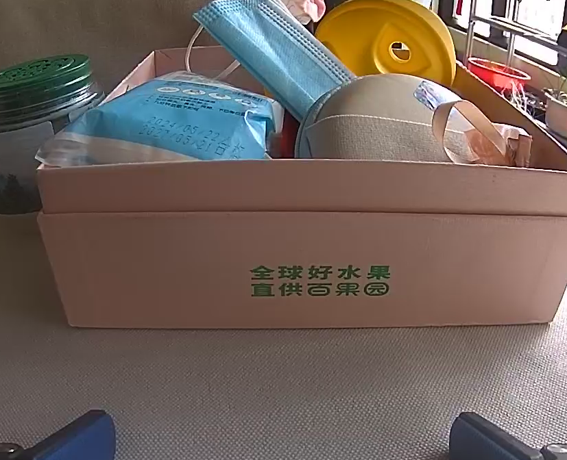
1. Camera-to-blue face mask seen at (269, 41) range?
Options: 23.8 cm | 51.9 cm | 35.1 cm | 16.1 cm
23.8 cm
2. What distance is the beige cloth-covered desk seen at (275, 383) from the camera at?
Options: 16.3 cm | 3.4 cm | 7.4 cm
16.3 cm
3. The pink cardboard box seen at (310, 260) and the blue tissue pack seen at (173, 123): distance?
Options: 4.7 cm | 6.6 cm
6.6 cm
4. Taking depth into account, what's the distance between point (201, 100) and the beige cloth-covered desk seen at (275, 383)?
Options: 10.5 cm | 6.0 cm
10.5 cm
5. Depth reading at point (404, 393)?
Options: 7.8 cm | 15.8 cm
15.8 cm
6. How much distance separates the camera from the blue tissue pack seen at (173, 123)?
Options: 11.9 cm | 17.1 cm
17.1 cm
